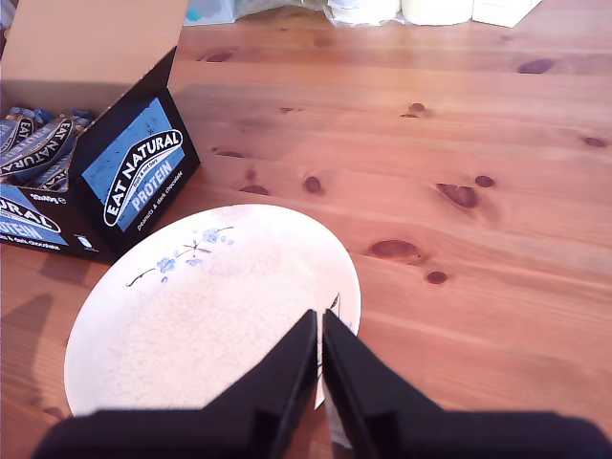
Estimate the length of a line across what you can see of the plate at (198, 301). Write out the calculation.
Real size: about 19.5 cm
Edge pixels: (64, 374), (339, 242)
Size in pixels = sqrt((339 - 64)^2 + (374 - 242)^2) = 305 px
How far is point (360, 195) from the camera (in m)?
0.388
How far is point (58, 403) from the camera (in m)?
0.301
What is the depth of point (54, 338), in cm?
34.0
